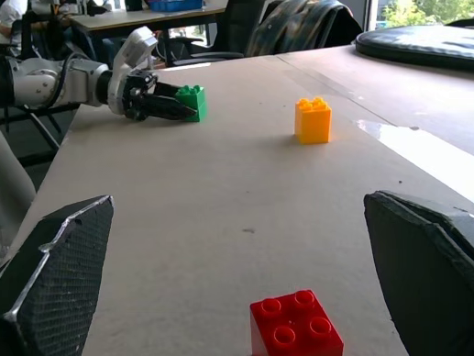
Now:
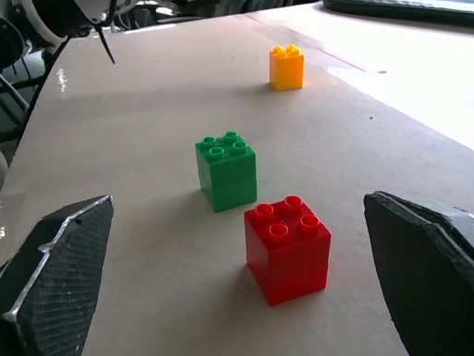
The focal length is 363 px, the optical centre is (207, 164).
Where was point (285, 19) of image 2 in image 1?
[316, 63]
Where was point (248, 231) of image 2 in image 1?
[253, 324]
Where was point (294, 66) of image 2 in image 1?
[320, 120]
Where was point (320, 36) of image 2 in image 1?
[351, 83]
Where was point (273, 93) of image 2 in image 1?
[298, 146]
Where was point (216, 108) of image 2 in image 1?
[237, 161]
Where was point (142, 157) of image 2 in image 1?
[157, 213]
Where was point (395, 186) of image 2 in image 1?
hidden
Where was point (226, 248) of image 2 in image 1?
[232, 332]
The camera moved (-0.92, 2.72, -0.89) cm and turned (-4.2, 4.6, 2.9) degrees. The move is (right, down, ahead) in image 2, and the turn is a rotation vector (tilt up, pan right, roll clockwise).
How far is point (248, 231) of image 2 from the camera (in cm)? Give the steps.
In image 1: (253, 324)
Lens distortion: small
With the camera's turn undone = (253, 324) rotated by (4.2, -4.6, -2.9) degrees = (230, 290)
Parallax in y = 290 − 231 = 59 px
Pixels from centre = 290 − 164 = 126 px
Depth = (focal length × move down − pixels from centre × move ahead) ÷ parallax = (363 × 2.72 − 126 × (-0.89)) ÷ 59 = (987.36 − (-112.14)) ÷ 59 = 1099.5 ÷ 59 = 18.6 cm
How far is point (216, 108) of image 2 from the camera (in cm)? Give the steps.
In image 1: (237, 161)
Lens distortion: small
With the camera's turn undone = (237, 161) rotated by (4.2, -4.6, -2.9) degrees = (207, 134)
Parallax in y = 134 − 108 = 26 px
Pixels from centre = 134 − 164 = -30 px
Depth = (focal length × move down − pixels from centre × move ahead) ÷ parallax = (363 × 2.72 − (-30) × (-0.89)) ÷ 26 = (987.36 − 26.7) ÷ 26 = 960.66 ÷ 26 = 36.9 cm
